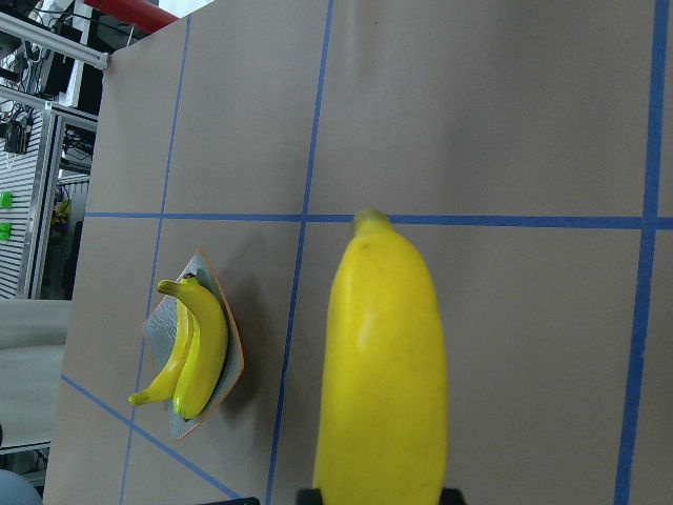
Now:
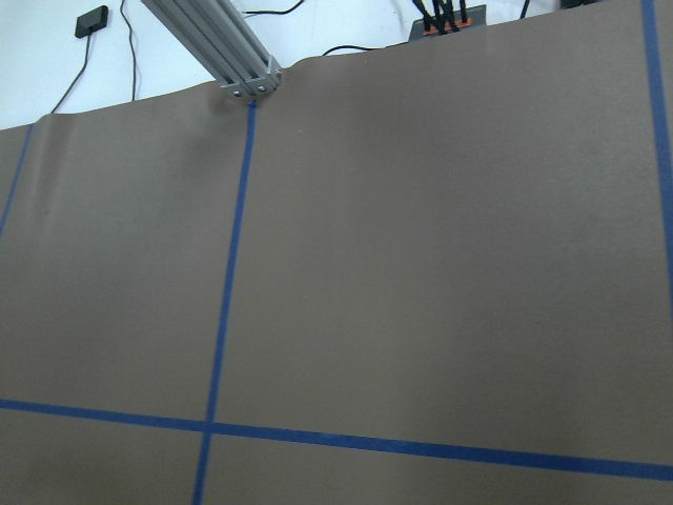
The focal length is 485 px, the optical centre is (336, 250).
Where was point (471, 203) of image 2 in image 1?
out of view
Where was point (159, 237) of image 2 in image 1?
[536, 16]
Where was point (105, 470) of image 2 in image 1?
[495, 275]
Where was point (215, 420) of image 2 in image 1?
[652, 215]
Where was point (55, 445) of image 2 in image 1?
[426, 253]
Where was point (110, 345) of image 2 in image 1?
[483, 148]
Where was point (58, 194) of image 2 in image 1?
[388, 0]
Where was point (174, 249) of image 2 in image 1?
[561, 26]
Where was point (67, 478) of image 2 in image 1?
[447, 283]
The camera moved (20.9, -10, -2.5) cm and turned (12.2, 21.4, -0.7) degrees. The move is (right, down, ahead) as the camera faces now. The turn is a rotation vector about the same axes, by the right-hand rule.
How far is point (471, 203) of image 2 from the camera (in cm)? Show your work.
In image 1: out of view, so can't triangulate
Depth ≈ 43.6 cm
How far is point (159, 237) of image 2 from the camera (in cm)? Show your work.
In image 1: (536, 16)
Lens distortion: small
With the camera's turn undone = (536, 16) rotated by (-12.2, -21.4, 0.7) degrees = (339, 147)
Parallax in x = 339 − 159 = 180 px
Pixels from centre = 339 − 336 = 3 px
Depth = (focal length × move right − pixels from centre × move ahead) / parallax = (485 × 20.9 − 3 × (-2.5)) / 180 = (10136.5 − (-7.5)) / 180 = 10144 / 180 = 56.4 cm
